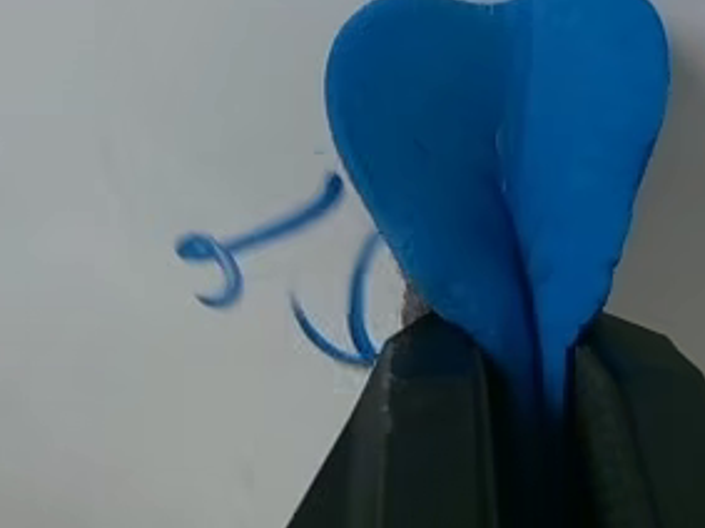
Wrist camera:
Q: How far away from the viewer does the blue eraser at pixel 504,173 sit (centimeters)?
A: roughly 9.5 centimeters
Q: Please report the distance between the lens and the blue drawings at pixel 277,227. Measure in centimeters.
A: roughly 12.8 centimeters
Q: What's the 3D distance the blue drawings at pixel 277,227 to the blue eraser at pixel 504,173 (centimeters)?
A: roughly 4.1 centimeters
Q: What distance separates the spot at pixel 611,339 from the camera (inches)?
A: roughly 3.3 inches
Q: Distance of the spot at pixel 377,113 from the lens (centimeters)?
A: roughly 9.3 centimeters
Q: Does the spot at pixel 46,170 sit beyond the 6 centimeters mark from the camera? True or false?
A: true
